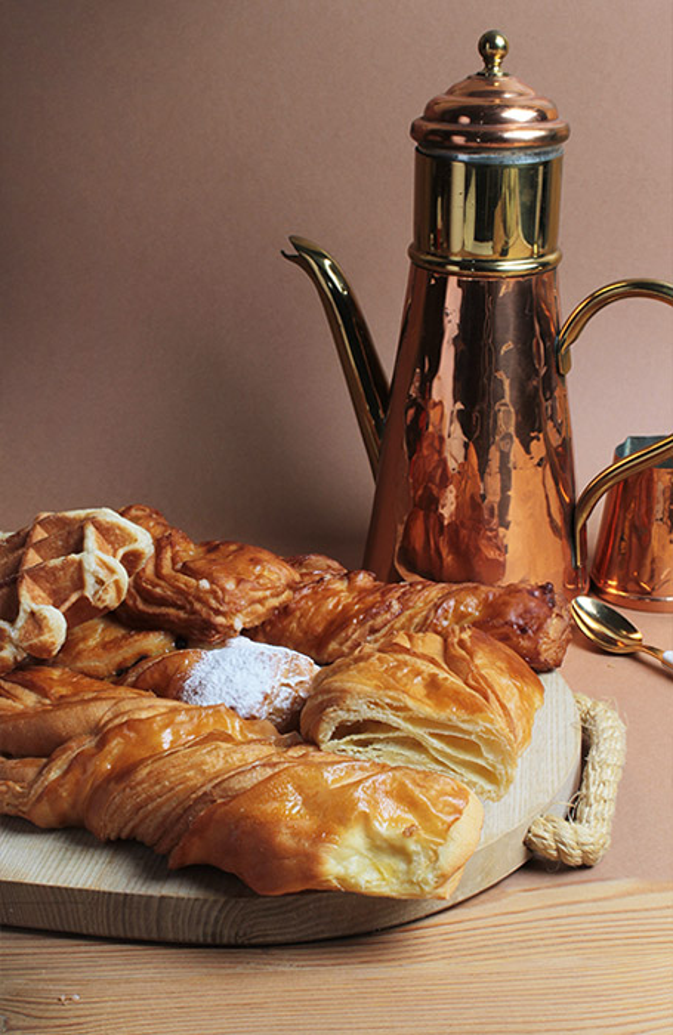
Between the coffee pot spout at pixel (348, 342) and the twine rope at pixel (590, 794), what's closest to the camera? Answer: The twine rope.
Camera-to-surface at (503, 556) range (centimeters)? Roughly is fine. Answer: About 102 cm.
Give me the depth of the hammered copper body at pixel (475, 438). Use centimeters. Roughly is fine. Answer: About 100 cm.
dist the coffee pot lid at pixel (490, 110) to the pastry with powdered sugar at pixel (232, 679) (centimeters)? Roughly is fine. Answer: About 31 cm.
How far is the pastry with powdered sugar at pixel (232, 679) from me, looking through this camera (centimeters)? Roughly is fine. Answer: About 90 cm.
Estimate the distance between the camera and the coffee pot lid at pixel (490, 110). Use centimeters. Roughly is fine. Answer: About 94 cm.
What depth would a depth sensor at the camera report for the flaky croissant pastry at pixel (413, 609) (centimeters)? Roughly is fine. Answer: About 96 cm.
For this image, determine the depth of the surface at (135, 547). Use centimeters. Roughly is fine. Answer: About 95 cm.
